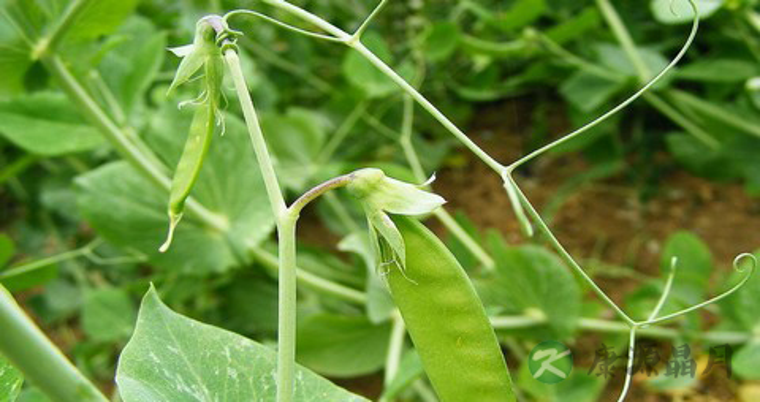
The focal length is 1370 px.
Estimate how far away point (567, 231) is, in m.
0.539
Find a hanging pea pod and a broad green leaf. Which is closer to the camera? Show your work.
Hanging pea pod: pixel (200, 116), depth ≈ 24.9 cm
Broad green leaf: pixel (214, 189), depth ≈ 42.3 cm
Depths: 24.9 < 42.3
Answer: hanging pea pod
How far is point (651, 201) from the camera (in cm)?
54.6
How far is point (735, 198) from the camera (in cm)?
54.1
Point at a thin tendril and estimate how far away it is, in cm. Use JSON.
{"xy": [281, 24], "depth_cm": 25.2}
